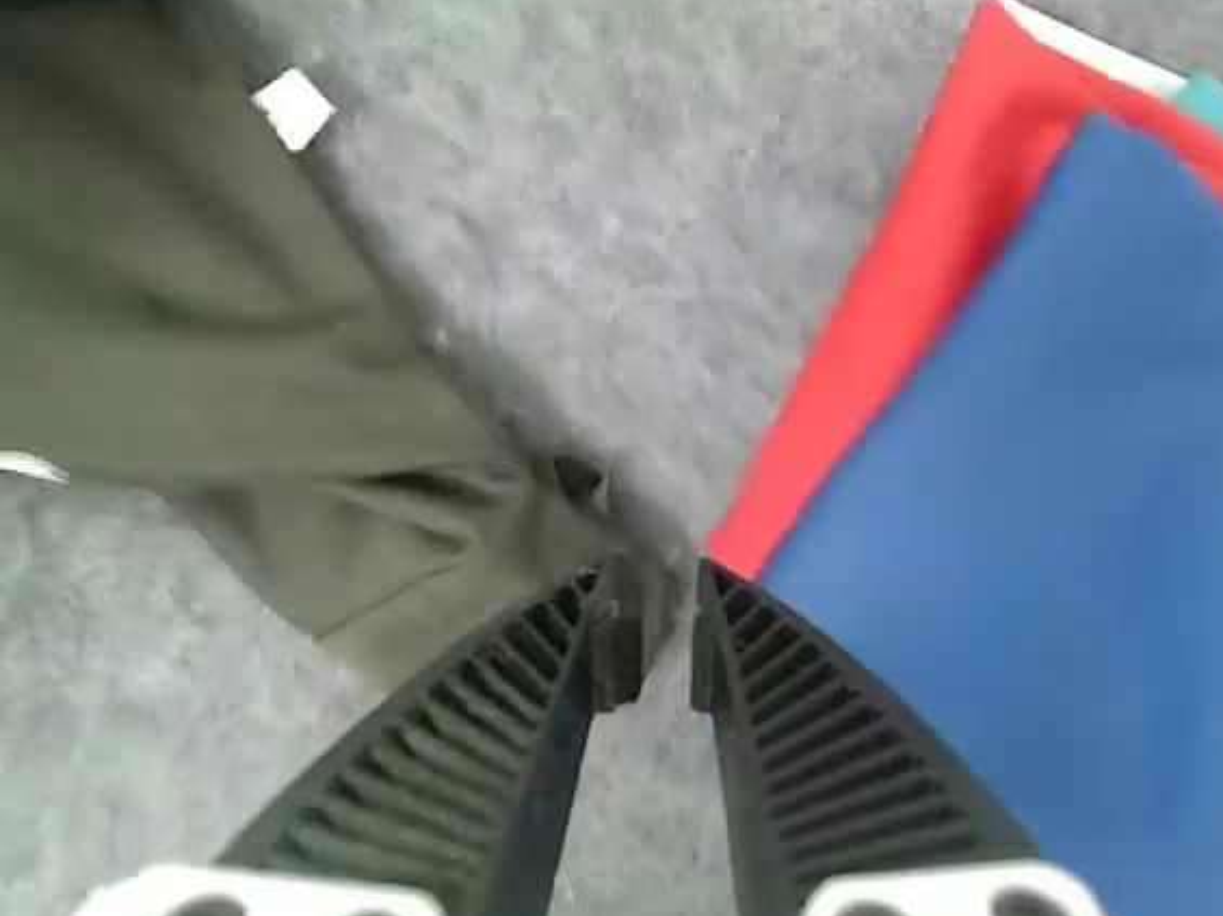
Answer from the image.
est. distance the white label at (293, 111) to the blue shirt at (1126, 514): 21 cm
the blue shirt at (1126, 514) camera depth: 20 cm
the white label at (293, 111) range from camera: 25 cm
